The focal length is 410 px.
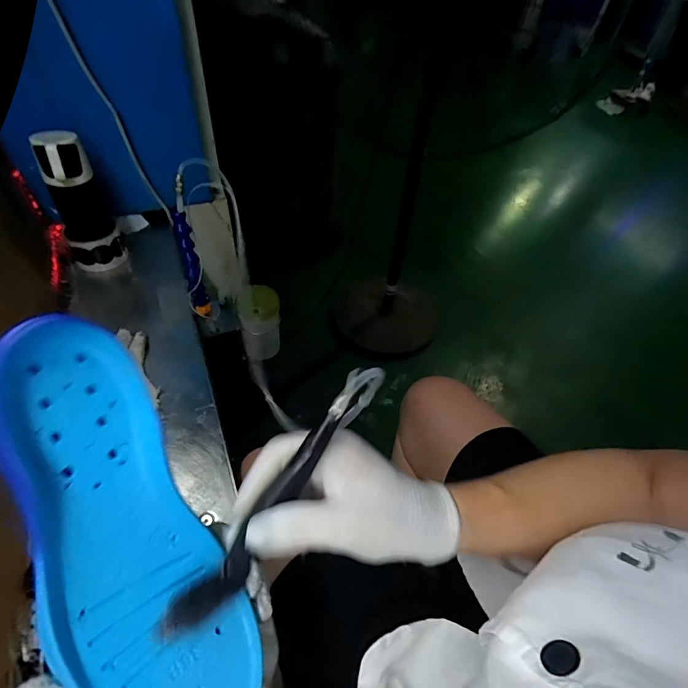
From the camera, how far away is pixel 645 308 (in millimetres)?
2146

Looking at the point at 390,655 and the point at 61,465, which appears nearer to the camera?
the point at 61,465

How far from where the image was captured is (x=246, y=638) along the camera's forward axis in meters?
0.260

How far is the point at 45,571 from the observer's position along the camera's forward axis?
0.216 metres

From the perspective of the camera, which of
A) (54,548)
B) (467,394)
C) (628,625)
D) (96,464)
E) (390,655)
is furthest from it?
(467,394)

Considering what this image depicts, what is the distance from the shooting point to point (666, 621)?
7.45 inches

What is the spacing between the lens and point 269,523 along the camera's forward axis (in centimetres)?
22.7

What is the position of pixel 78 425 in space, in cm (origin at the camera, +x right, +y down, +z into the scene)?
(-15.8, 4.8, 24.7)

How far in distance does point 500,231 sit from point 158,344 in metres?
2.326

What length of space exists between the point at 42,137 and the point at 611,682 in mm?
718

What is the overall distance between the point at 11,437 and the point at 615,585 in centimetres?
32.7

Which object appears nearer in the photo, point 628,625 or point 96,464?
point 628,625

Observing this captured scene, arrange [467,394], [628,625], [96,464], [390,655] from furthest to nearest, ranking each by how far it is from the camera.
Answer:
[467,394], [390,655], [96,464], [628,625]

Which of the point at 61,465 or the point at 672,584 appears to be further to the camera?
the point at 61,465

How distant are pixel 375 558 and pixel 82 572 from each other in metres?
0.162

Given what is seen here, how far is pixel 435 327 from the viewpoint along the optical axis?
1.679 meters

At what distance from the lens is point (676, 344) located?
5.986 feet

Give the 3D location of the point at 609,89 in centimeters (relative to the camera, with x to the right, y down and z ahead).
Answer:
(137.2, -131.5, 214.4)

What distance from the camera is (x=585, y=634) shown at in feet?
0.670

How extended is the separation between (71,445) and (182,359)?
1.167ft

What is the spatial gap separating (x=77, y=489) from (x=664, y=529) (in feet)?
1.060

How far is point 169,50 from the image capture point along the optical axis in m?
0.594

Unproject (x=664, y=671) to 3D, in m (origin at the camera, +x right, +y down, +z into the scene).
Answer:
(0.135, 0.138, 0.175)
